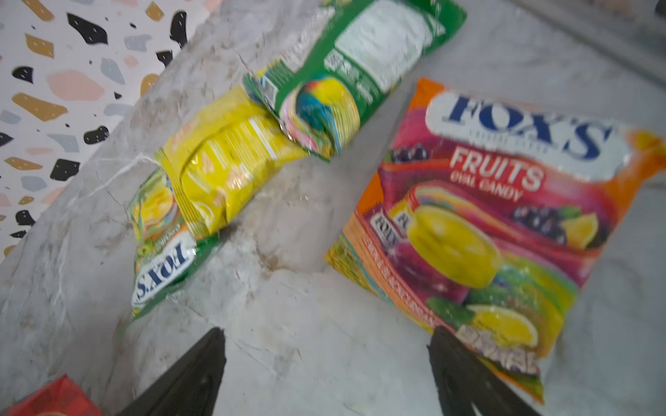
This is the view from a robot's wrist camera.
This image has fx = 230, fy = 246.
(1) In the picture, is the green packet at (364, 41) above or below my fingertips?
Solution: above
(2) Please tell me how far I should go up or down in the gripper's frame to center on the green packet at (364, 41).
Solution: up 11.5 cm
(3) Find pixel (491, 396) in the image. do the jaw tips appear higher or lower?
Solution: higher
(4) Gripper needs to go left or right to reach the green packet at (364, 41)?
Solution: right
